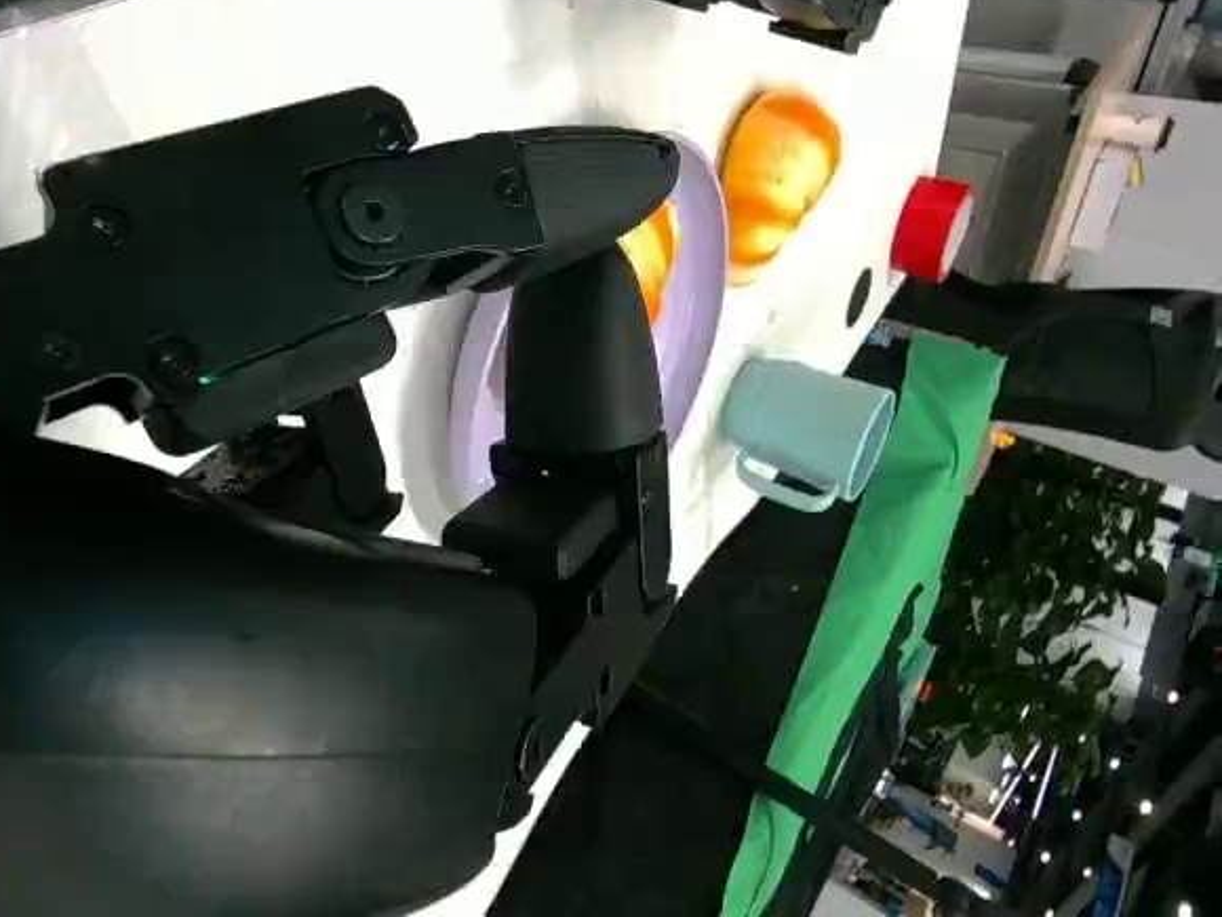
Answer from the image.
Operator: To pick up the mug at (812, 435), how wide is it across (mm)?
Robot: 113 mm
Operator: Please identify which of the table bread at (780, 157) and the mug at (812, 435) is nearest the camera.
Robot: the table bread
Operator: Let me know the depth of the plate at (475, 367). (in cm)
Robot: 28.5 cm
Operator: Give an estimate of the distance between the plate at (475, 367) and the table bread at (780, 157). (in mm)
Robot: 224 mm
